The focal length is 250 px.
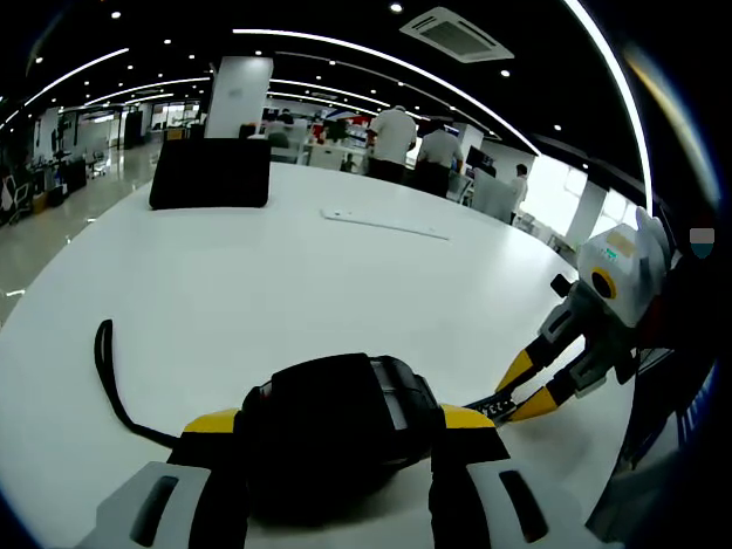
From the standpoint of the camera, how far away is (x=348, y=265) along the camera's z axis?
0.32 meters

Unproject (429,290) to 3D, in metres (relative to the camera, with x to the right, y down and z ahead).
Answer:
(0.084, 0.021, 0.325)

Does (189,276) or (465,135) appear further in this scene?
(465,135)

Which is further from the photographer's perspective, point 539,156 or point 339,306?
point 539,156

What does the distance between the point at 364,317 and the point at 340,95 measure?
7.06 metres

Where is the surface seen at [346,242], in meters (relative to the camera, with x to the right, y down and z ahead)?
(-0.030, -0.048, 0.376)

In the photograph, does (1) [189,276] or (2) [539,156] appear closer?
(1) [189,276]

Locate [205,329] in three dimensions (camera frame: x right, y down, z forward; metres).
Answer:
(-0.129, 0.043, 0.168)

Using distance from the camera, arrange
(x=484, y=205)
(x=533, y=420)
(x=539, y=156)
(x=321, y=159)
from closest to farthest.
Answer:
(x=533, y=420)
(x=484, y=205)
(x=321, y=159)
(x=539, y=156)

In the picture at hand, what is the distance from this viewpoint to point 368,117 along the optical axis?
5.70m

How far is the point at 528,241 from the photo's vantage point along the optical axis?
1.12 meters

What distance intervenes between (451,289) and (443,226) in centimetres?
35.7

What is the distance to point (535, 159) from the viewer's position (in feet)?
15.63

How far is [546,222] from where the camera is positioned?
453.3 centimetres

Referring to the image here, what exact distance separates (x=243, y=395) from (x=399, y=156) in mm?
3026

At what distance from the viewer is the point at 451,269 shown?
1.351 ft

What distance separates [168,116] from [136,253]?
655.8 cm

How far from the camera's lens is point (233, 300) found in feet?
0.68

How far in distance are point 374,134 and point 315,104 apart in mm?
4141

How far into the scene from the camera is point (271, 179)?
61.3 centimetres

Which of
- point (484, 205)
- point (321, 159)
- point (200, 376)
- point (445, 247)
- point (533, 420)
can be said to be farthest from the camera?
point (321, 159)

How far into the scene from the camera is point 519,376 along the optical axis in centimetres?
18.2

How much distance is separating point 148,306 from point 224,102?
18.945 ft
